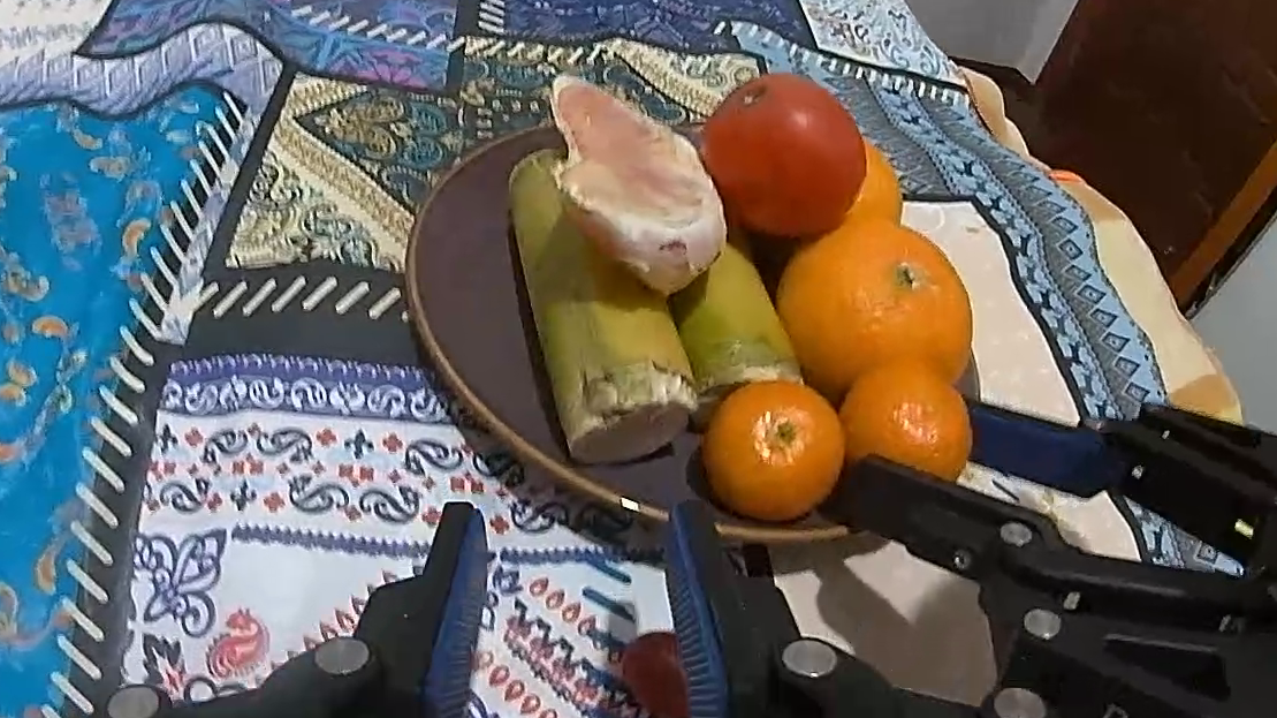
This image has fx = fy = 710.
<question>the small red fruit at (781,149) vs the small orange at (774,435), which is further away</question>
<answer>Probably the small red fruit.</answer>
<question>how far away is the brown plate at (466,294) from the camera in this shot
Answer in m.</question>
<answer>Maybe 0.200 metres.</answer>
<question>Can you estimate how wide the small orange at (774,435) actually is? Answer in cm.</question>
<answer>Close to 3.3 centimetres.</answer>
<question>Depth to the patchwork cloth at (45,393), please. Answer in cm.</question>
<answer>It's about 16.2 centimetres away.</answer>
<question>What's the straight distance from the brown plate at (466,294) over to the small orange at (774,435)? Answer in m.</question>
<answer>I get 0.095 metres.</answer>
